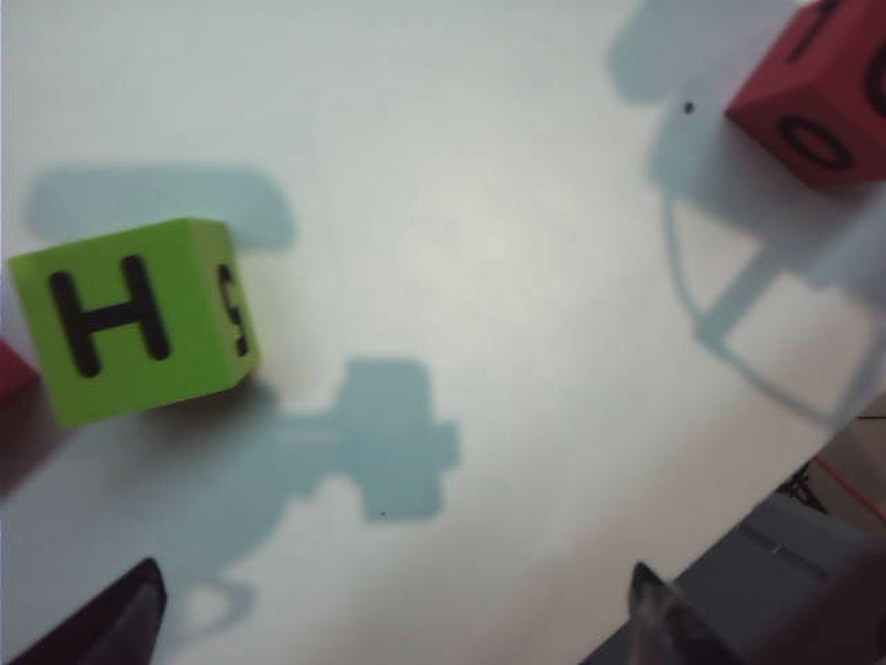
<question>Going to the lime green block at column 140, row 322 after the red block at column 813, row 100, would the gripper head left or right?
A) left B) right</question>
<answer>A) left</answer>
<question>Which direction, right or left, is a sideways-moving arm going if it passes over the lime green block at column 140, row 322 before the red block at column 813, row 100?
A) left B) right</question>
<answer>B) right</answer>
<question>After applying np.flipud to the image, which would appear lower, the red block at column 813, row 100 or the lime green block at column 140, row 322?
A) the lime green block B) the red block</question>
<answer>B) the red block</answer>
